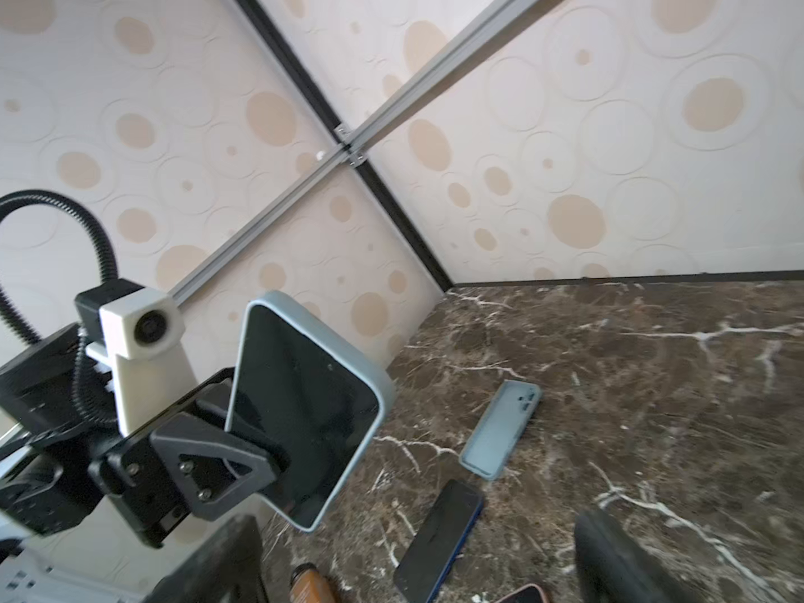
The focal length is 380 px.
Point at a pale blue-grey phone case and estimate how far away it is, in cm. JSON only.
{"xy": [505, 417], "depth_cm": 57.3}
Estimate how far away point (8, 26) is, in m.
0.60
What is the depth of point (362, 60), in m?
0.71
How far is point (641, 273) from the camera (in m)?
0.64
